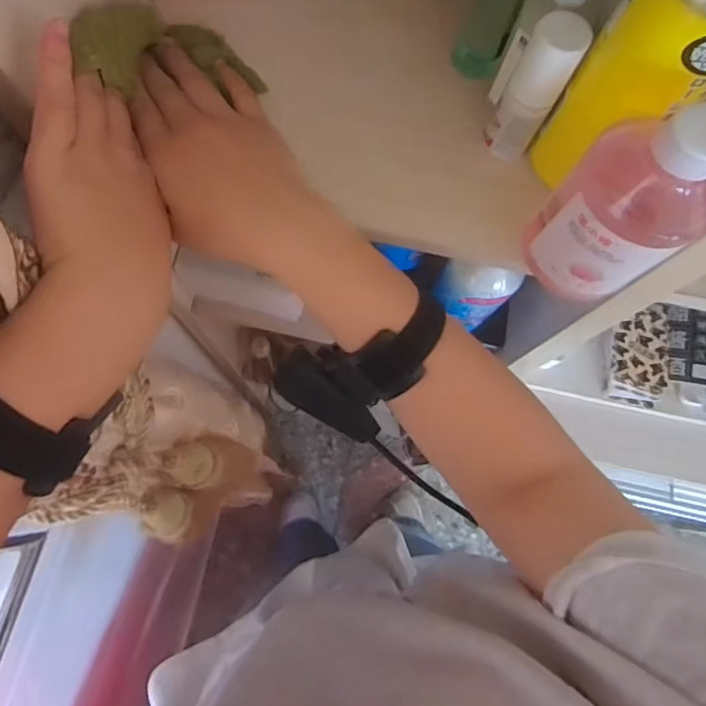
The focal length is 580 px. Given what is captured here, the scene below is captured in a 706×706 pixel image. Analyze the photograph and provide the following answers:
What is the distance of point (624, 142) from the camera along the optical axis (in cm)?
25.7

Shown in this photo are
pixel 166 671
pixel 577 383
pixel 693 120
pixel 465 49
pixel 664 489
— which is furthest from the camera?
pixel 664 489

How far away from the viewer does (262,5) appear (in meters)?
0.405

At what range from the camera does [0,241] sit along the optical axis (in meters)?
0.217

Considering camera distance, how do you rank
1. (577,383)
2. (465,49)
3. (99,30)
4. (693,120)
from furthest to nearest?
(577,383) → (465,49) → (99,30) → (693,120)

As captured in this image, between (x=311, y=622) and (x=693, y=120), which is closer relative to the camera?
(x=693, y=120)

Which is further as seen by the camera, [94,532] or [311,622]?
[94,532]

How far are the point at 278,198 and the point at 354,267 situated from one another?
0.058m

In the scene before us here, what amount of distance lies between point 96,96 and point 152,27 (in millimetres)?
79

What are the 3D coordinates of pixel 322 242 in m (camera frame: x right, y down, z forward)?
(-0.017, -0.064, 0.318)

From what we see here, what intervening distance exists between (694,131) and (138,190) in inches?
10.32

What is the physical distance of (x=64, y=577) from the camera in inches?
24.15

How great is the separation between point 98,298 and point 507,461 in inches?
9.49

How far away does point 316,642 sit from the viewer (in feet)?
1.296

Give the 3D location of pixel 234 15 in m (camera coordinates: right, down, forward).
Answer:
(-0.090, -0.257, 0.400)

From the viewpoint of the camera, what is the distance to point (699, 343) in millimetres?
659

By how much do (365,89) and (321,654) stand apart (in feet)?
1.215

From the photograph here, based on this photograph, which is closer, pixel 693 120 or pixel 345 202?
pixel 693 120

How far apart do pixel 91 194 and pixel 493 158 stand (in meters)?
0.244

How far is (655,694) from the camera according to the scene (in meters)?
0.258

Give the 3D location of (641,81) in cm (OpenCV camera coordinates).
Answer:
(13.8, -13.1, 26.2)

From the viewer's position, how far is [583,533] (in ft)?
1.115

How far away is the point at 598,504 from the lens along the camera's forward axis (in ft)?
1.131
